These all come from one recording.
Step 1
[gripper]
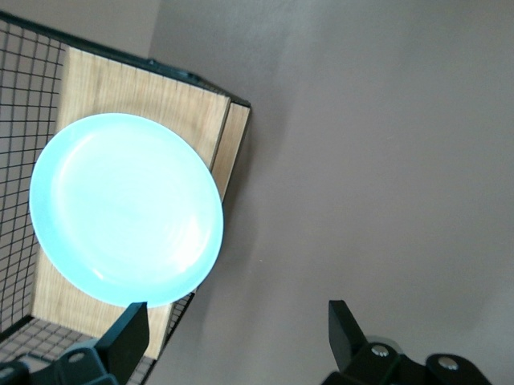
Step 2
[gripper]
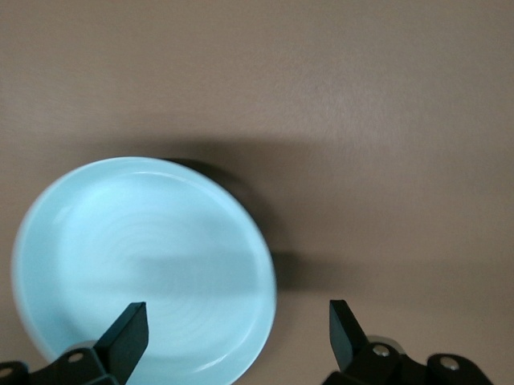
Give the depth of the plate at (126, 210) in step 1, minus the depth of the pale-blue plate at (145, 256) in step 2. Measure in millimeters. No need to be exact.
65
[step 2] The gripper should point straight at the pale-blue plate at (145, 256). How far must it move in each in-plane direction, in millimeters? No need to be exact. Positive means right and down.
(-71, -6)
